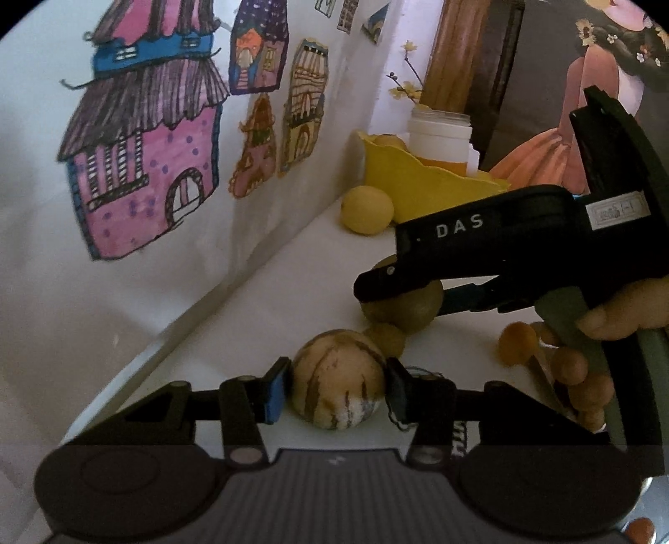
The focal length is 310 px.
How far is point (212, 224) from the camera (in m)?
0.147
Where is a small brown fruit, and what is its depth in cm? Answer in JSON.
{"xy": [387, 339], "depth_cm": 18.7}
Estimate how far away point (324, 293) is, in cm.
24.3
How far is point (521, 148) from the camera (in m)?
0.588
